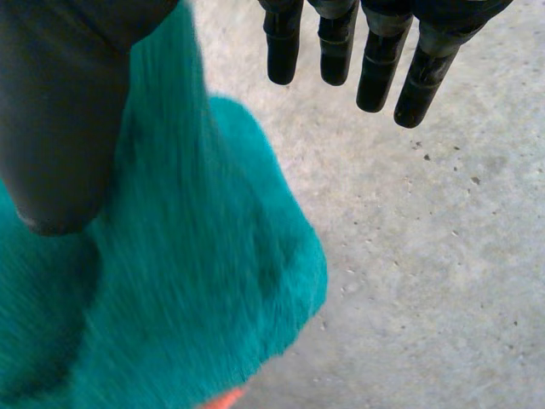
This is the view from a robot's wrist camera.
[request] What's the range from the camera to the point at (516, 233) in cm? Format: JSON
[reply] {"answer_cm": 47}
[request] Does the point at (366, 317) sit beyond the 29cm mark from the camera? Format: JSON
[reply] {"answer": true}
[request] Estimate the distance between the camera and the point at (531, 280). (Unit: cm) Format: JSON
[reply] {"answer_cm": 48}
[request] how far away is the point at (519, 97) from the camera in this shot
(Unit: cm) Format: JSON
[reply] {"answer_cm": 44}
[request] If I'm looking through this camera, how far away is the point at (501, 239) in cm? Format: JSON
[reply] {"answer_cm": 48}
[request] The point at (519, 97) is how far from the point at (409, 180) in cm? Format: JSON
[reply] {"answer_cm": 17}
[request] Camera distance of the point at (398, 258) in cm? Format: JSON
[reply] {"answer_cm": 53}
